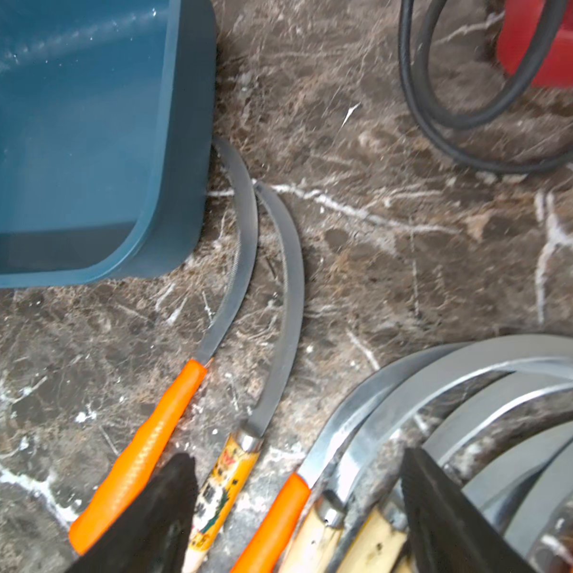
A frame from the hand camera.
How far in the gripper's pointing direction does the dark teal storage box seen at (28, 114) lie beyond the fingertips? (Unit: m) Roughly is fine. 0.28 m
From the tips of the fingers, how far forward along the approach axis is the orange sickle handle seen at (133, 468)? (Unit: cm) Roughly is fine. 8 cm
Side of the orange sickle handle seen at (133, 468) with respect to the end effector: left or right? left
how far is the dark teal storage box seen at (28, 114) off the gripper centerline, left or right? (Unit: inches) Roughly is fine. left 10 in
